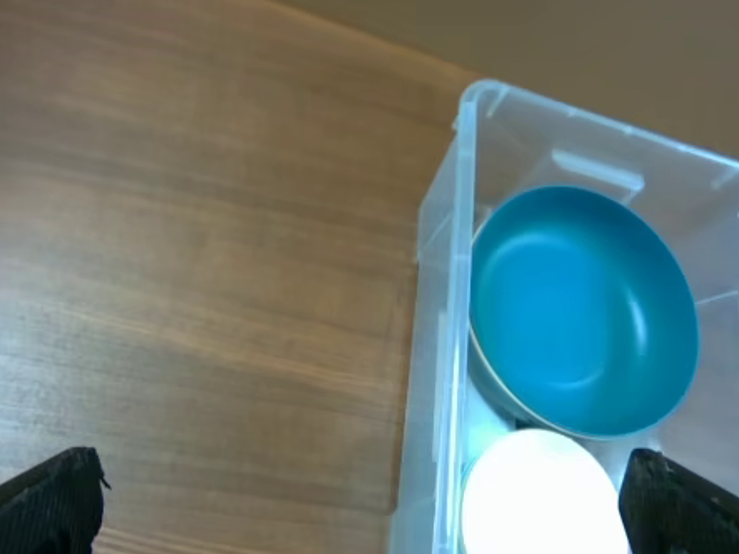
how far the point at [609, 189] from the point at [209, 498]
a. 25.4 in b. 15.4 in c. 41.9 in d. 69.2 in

b. 15.4 in

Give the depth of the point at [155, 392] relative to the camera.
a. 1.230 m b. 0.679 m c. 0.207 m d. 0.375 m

d. 0.375 m

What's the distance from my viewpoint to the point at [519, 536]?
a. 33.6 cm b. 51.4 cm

a. 33.6 cm

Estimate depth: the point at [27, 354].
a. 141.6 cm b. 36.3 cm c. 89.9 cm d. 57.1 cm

b. 36.3 cm

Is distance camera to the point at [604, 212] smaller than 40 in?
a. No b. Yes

b. Yes

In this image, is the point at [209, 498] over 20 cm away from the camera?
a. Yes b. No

a. Yes

